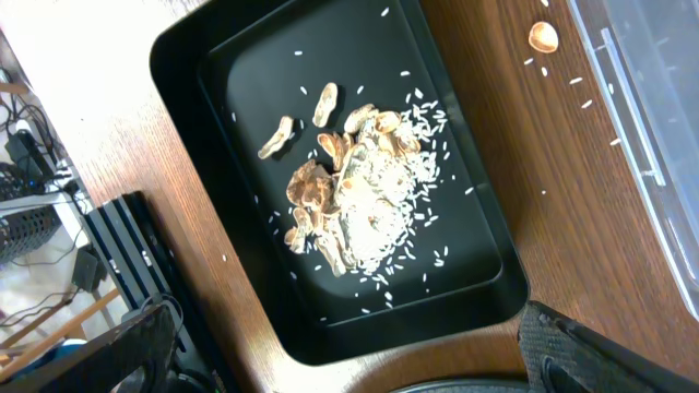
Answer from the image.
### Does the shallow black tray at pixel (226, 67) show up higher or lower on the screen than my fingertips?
In the camera image, the shallow black tray at pixel (226, 67) appears higher than the fingertips.

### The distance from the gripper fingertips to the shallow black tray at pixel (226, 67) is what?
The fingertips are 24.7 centimeters from the shallow black tray.

